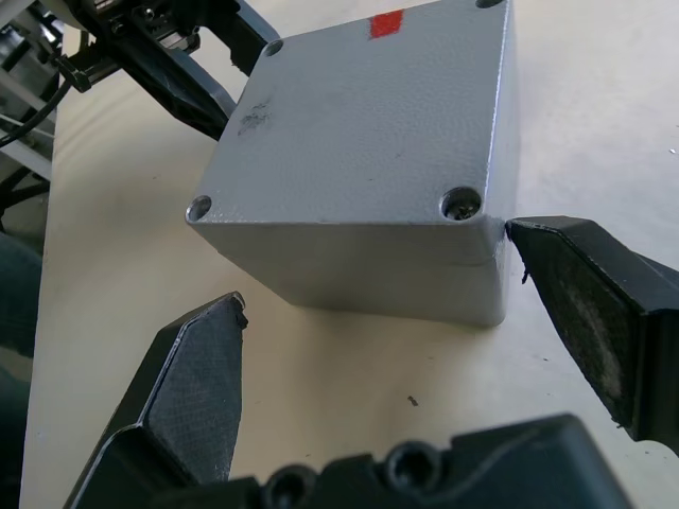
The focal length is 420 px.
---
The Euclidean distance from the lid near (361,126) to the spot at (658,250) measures 9 centimetres.
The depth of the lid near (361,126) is 10 centimetres.
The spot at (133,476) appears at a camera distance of 6 centimetres.
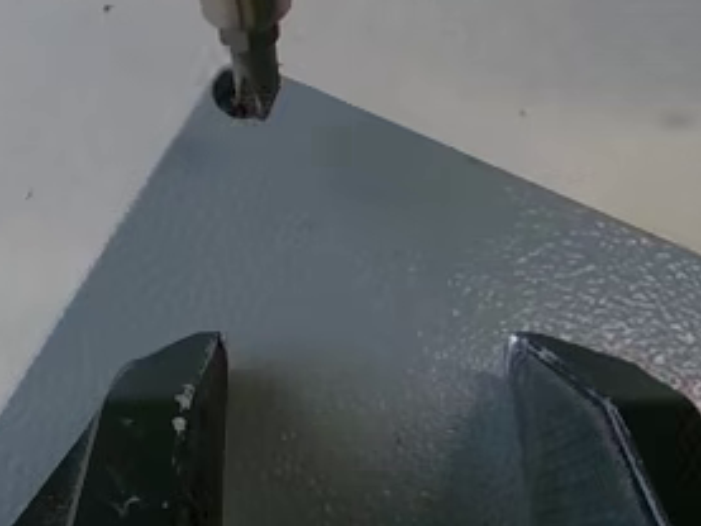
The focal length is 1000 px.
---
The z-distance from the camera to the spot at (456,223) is 11 centimetres.
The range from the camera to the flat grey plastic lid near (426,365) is 10 centimetres.
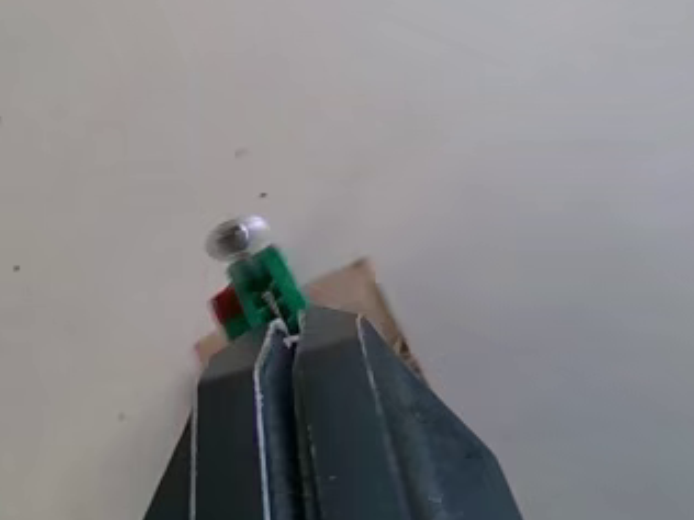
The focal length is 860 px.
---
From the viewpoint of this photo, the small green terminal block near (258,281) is 10 centimetres away.
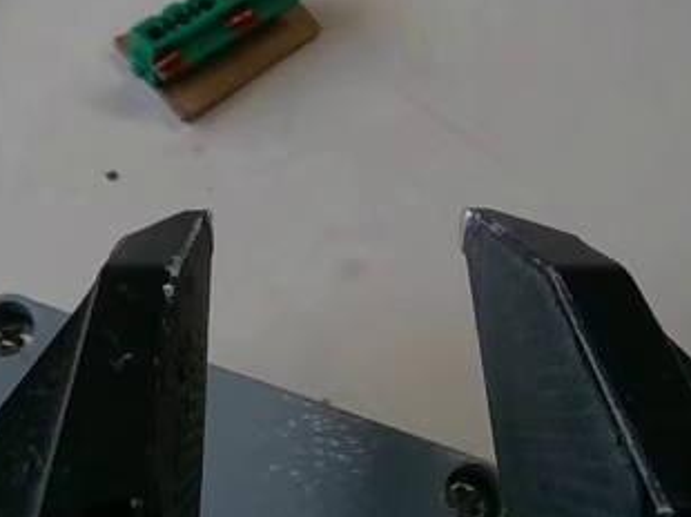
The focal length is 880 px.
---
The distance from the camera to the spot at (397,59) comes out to 21 centimetres.
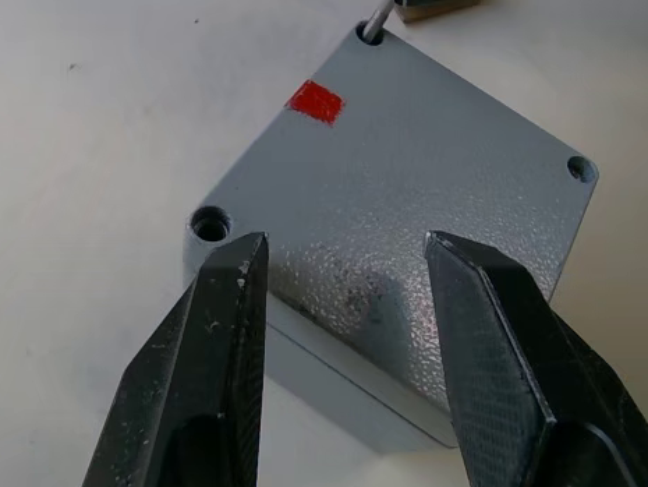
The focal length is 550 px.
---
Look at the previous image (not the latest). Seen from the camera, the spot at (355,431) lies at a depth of 12 centimetres.
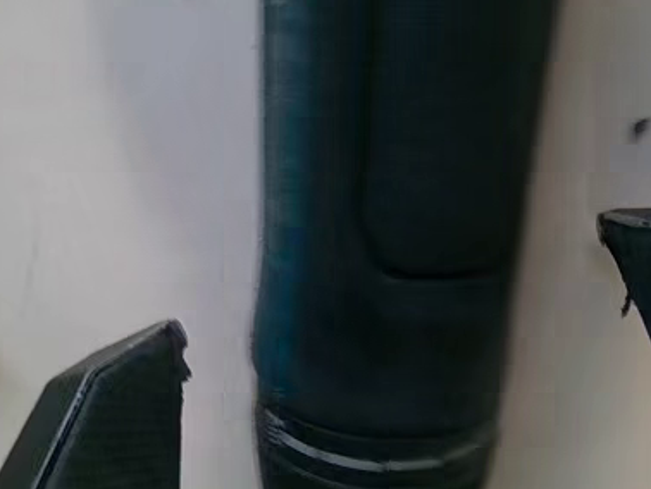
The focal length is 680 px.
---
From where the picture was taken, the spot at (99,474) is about 8 centimetres away.
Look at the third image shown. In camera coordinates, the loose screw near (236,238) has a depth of 10 centimetres.
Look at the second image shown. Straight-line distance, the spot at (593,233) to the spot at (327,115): 3 centimetres.
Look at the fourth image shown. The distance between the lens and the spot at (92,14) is 21 centimetres.
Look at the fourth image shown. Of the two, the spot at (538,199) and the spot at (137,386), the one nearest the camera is the spot at (137,386).
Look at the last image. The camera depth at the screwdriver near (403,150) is 8 centimetres.
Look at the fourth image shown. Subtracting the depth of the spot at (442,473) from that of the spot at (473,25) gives 11 centimetres.
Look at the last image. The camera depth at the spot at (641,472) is 11 centimetres.
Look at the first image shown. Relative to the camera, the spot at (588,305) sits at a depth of 7 centimetres.
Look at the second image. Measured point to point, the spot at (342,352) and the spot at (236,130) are 3 centimetres apart.
